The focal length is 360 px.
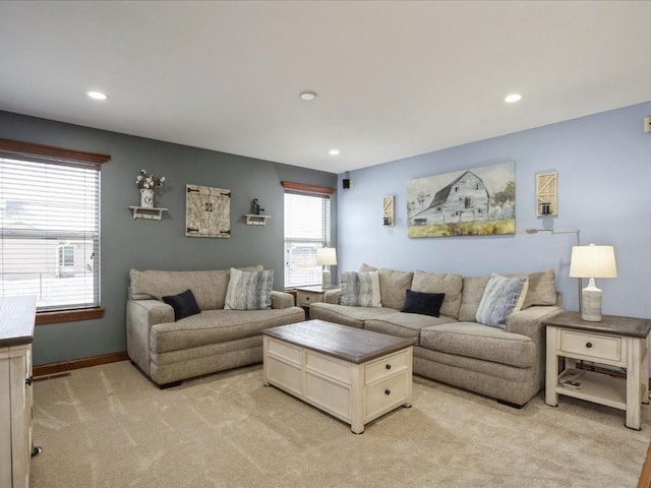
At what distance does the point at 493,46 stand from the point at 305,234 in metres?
3.79

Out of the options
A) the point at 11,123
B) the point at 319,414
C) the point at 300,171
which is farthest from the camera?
the point at 300,171

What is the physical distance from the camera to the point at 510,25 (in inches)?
78.6

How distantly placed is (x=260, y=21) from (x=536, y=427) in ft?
10.1

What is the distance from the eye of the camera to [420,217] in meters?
4.69

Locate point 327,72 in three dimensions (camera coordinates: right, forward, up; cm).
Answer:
(1, 253, 121)

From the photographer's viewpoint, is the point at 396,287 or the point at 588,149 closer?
the point at 588,149

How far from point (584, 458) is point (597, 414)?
740 mm

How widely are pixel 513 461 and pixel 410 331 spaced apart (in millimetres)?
1392

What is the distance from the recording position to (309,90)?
2828mm

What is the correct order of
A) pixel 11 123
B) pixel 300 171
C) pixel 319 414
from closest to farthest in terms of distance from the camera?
pixel 319 414 → pixel 11 123 → pixel 300 171

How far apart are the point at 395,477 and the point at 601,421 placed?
168cm

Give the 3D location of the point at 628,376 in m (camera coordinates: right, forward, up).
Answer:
(2.07, 2.45, -0.91)

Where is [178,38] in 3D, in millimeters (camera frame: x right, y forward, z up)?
(-868, 2113, 1216)

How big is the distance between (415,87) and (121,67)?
6.95 feet

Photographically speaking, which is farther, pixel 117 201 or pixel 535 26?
pixel 117 201

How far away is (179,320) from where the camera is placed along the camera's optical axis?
136 inches

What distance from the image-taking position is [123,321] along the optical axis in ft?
12.8

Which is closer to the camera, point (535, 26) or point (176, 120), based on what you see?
point (535, 26)

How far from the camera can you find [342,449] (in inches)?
84.1

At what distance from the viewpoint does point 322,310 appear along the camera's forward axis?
421 cm

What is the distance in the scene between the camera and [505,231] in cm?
389

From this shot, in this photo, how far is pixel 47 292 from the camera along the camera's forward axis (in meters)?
3.53
